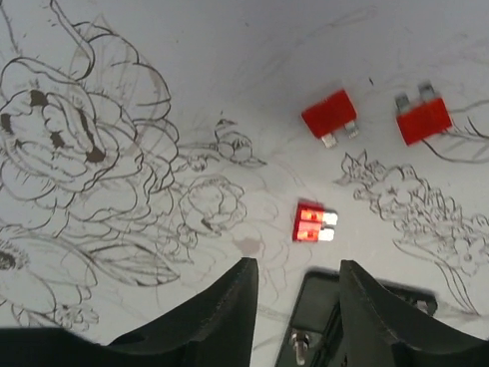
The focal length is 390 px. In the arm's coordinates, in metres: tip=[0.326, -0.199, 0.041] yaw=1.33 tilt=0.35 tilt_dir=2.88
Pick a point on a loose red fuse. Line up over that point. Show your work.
Loose red fuse: pixel (314, 221)
Where the gripper would land: (287, 220)
Gap right in the image ~ 0.012 m
Gap up in the image ~ 0.001 m
Image right, in the arm's axes = (cos(yaw), sin(yaw)) = (cos(1.33), sin(1.33)) = (0.238, 0.971)
Image up, in the arm's axes = (-sin(yaw), cos(yaw)) = (-0.971, 0.238)
Move = gap right * image right + gap up * image up = 0.012 * (0.238, 0.971) + 0.001 * (-0.971, 0.238) = (0.002, 0.012) m
Goal = tip + move = (0.326, -0.199) + (0.002, 0.012) = (0.328, -0.187) m
Length of the move = sqrt(0.002**2 + 0.012**2) = 0.012 m
Lined up before the move (within 0.02 m)? 0.012 < 0.02, so yes
